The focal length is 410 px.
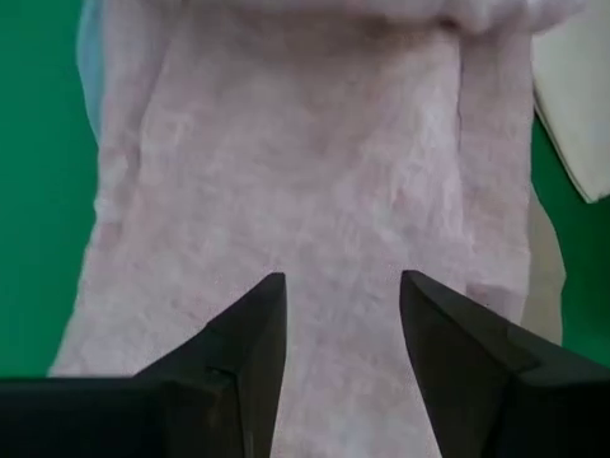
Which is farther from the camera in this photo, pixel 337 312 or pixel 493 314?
pixel 337 312

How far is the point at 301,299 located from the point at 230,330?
0.094 meters

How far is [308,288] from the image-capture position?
0.546ft

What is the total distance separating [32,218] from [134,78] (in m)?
0.151

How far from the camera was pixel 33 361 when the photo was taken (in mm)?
274

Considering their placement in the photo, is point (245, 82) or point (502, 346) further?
point (245, 82)

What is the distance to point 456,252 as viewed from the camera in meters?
0.168

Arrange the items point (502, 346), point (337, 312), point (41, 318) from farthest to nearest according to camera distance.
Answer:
1. point (41, 318)
2. point (337, 312)
3. point (502, 346)

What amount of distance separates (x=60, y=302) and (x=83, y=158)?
0.324 ft

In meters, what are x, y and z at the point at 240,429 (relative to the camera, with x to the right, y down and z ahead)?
(-0.010, 0.030, 0.061)

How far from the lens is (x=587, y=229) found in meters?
0.336

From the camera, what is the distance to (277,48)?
18.7 centimetres

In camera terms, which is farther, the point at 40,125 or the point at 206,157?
the point at 40,125

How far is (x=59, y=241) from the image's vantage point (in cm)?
27.8

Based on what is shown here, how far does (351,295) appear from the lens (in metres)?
0.164

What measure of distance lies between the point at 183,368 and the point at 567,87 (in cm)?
37.5

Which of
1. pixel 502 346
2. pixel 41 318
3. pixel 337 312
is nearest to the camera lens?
pixel 502 346

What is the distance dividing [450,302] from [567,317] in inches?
12.28

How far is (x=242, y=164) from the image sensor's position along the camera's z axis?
0.585 ft

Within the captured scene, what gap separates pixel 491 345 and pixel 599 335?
0.348 meters

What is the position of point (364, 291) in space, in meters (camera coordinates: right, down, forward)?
(0.023, 0.025, 0.164)

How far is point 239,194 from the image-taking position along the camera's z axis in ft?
0.577

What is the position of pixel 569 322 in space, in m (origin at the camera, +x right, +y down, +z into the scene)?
(0.214, 0.075, 0.332)
